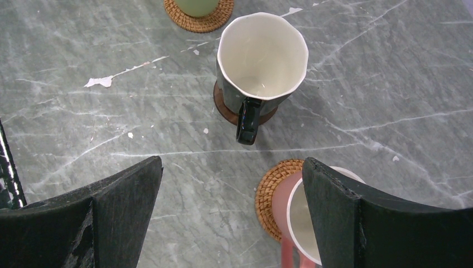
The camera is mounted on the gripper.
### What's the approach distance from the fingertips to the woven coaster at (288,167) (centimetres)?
roughly 8.7 centimetres

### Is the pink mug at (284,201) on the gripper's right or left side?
right

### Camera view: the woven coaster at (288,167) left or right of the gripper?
right

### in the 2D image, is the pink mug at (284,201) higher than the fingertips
no

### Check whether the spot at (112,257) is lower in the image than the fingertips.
yes

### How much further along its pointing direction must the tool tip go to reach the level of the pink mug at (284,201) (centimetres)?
roughly 1.0 centimetres

